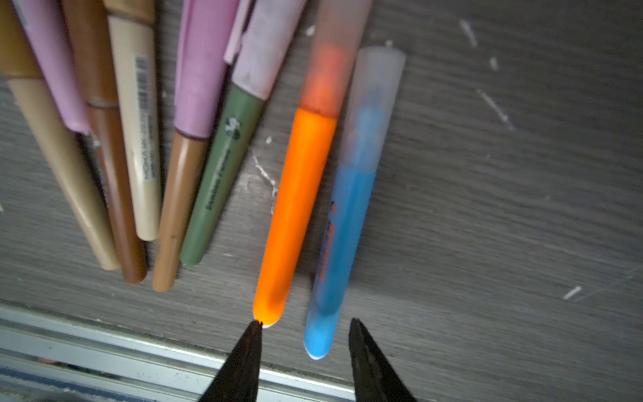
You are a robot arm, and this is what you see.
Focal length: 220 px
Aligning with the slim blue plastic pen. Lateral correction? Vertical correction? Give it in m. Roughly 0.016 meters to the right and 0.044 meters up.
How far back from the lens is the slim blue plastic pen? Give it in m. 0.087 meters from the camera.
